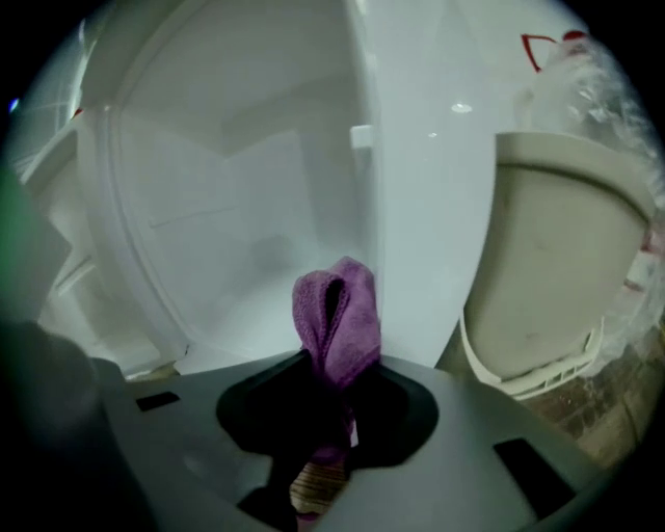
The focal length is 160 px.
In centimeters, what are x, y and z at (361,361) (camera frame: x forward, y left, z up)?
(7.4, -1.4, -4.9)

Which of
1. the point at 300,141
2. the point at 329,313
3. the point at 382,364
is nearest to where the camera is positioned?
the point at 382,364

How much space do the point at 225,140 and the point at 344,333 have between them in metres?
0.29

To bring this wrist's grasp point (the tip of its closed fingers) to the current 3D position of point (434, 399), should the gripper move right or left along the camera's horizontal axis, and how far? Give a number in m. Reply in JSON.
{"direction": "right", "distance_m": 0.043}

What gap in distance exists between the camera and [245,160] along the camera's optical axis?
181 mm

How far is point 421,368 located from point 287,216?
0.22m

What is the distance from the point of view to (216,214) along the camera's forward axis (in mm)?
213

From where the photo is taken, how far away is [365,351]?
3.04 inches

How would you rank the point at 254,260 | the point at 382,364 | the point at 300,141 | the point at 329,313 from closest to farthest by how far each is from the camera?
the point at 382,364
the point at 329,313
the point at 300,141
the point at 254,260

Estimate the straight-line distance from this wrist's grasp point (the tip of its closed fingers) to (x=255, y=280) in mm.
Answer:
205

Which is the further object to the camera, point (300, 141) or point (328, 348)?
point (300, 141)

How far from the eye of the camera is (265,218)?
0.22m

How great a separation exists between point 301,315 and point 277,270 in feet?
0.56

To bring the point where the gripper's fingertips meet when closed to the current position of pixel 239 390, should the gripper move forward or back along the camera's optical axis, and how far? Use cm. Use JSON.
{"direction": "back", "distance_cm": 6.1}

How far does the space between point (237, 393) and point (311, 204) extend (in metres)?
0.20

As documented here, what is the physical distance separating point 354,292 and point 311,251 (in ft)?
0.48

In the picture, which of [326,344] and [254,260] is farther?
[254,260]

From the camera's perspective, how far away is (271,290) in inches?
10.45

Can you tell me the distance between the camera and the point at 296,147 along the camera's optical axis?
168 mm

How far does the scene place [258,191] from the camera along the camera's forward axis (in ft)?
0.65

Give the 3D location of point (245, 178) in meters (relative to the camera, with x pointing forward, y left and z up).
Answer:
(0.192, 0.127, 0.130)

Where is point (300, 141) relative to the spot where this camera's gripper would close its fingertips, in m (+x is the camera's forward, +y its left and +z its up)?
(0.058, 0.034, 0.213)

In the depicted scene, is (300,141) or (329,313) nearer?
(329,313)

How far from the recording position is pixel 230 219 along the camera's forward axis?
218 mm

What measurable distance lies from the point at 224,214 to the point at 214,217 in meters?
0.02

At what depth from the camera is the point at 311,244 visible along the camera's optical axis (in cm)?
22.6

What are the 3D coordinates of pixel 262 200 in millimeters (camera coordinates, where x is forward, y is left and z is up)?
(204, 103, 98)
